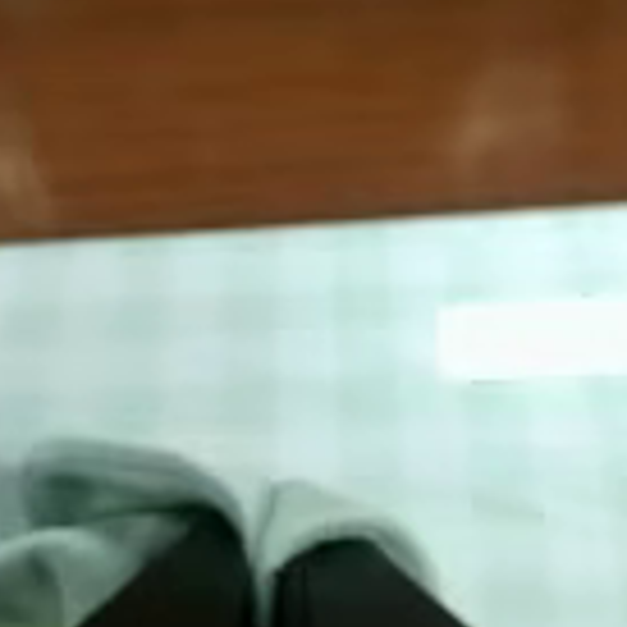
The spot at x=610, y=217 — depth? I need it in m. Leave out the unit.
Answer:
0.776
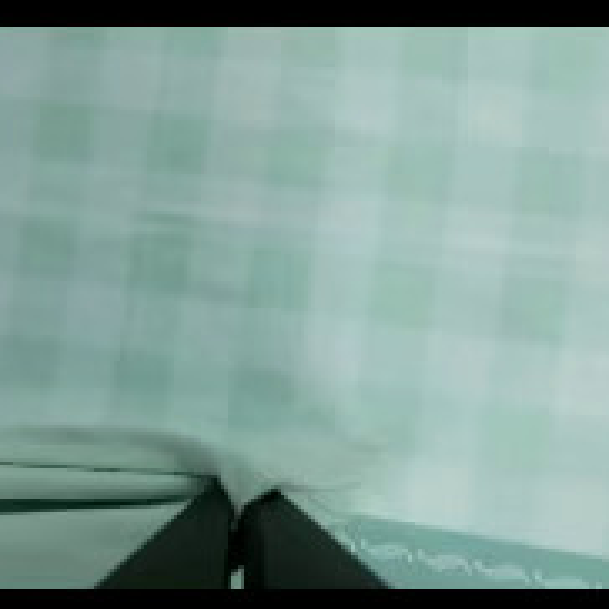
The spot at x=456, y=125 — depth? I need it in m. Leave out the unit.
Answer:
0.518
